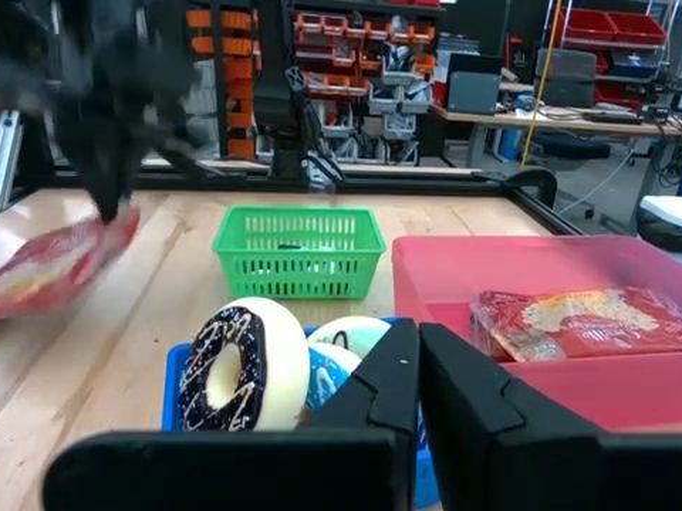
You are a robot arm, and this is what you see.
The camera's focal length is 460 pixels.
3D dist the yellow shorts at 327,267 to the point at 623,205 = not found
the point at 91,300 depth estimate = 42.9 cm
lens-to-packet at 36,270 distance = 41.6 cm
